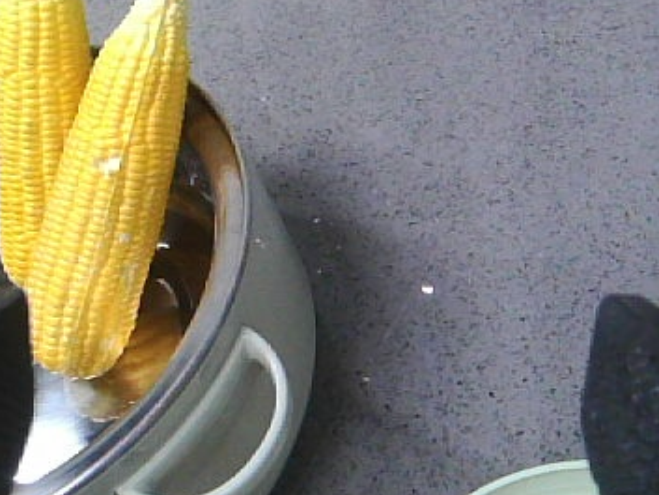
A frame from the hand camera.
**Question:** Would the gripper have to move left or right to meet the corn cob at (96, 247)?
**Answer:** From what I can see, left.

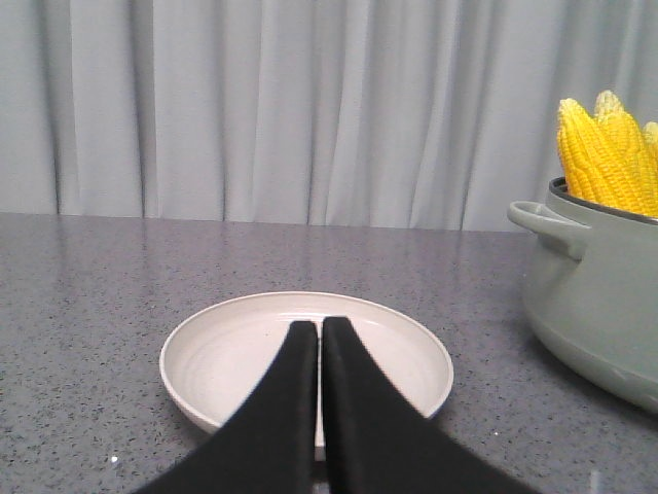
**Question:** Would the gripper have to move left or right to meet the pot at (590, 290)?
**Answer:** From what I can see, right.

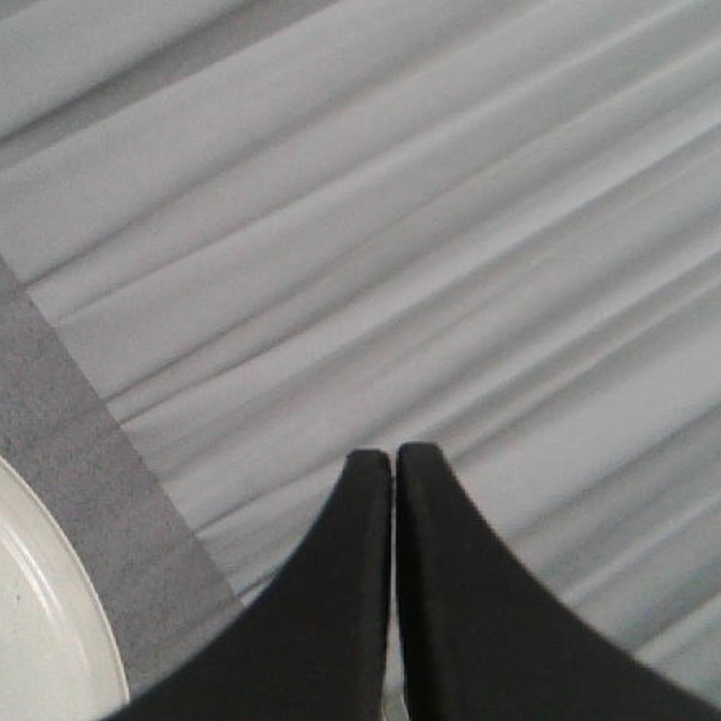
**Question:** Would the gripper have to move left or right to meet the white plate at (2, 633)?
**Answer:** From what I can see, left.

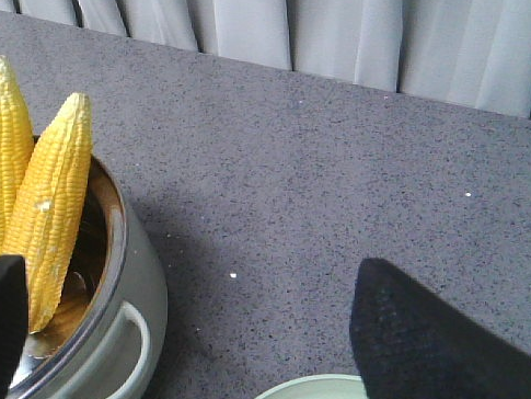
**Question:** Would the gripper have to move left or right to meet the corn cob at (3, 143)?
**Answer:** From what I can see, left.

